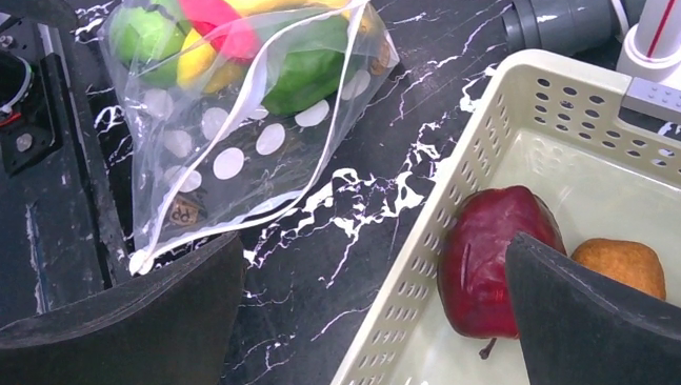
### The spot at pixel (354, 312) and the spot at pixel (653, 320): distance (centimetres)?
approx. 26.4 centimetres

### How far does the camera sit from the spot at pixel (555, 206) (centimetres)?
approx. 28.8 centimetres

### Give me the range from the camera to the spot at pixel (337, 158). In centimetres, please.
approx. 36.2 centimetres

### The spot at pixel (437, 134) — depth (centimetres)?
approx. 33.5 centimetres

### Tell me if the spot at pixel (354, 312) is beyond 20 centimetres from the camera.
yes

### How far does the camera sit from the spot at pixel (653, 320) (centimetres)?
approx. 7.3 centimetres

